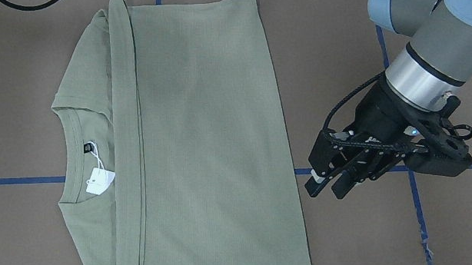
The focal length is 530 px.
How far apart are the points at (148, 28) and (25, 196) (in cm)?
34.7
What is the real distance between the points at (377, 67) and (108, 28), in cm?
47.9
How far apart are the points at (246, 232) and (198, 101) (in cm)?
22.8
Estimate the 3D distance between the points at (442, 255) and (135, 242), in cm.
46.3
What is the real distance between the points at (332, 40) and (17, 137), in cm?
56.8
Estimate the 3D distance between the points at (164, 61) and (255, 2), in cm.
19.9
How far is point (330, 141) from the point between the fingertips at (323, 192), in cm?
11.6
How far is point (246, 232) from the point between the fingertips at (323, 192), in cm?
14.0
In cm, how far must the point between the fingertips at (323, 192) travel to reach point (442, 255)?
24.7
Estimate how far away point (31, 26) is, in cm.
93.6
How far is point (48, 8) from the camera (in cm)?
96.1
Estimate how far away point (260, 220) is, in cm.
80.0
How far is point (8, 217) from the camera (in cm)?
79.7
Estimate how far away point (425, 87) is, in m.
0.574
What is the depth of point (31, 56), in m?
0.916
